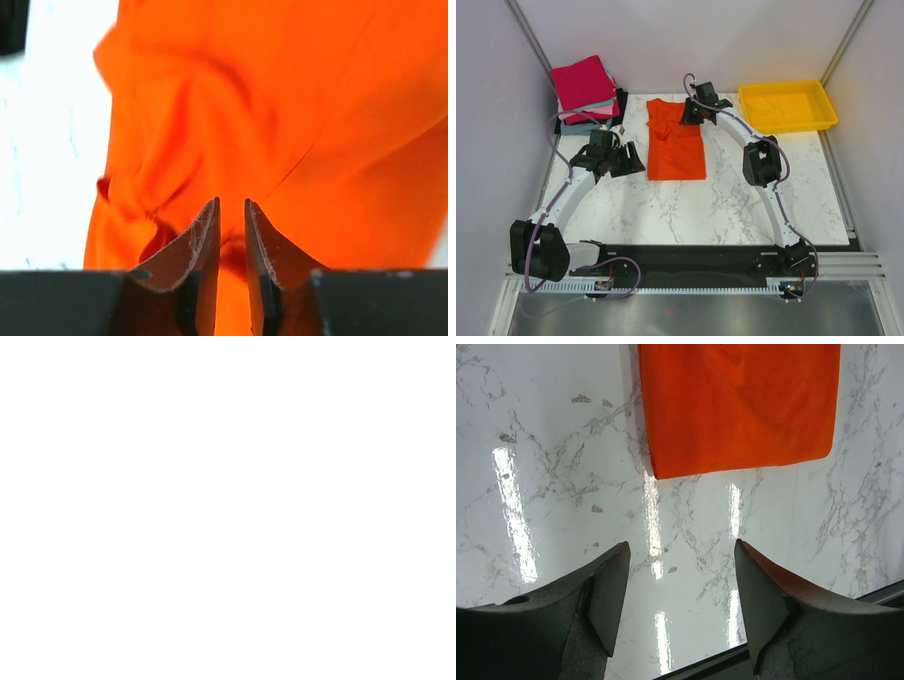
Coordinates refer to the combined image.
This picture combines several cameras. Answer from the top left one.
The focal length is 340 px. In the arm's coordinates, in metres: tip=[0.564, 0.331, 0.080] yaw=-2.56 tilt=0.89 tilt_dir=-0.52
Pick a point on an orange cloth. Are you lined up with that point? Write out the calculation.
Orange cloth: pixel (325, 81)
Where the gripper would land if it went straight down: (270, 193)
Gap right in the image ≈ 0.029 m
Gap up in the image ≈ 0.057 m
Image right, in the arm's axes = (cos(yaw), sin(yaw)) = (cos(-2.56), sin(-2.56)) = (-0.836, -0.549)
Image up, in the arm's axes = (-sin(yaw), cos(yaw)) = (0.549, -0.836)
Move = gap right * image right + gap up * image up = 0.029 * (-0.836, -0.549) + 0.057 * (0.549, -0.836) = (0.007, -0.064) m
Goal = tip + move = (0.564, 0.331) + (0.007, -0.064) = (0.571, 0.267) m
Distance to move = sqrt(0.007^2 + (-0.064)^2) = 0.064 m
Lined up (within 0.02 m)? 0.064 >= 0.02, so no
